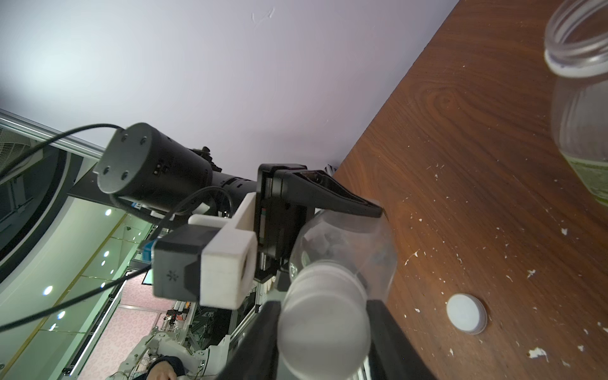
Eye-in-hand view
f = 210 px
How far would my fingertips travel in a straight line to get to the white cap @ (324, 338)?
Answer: About 20 millimeters
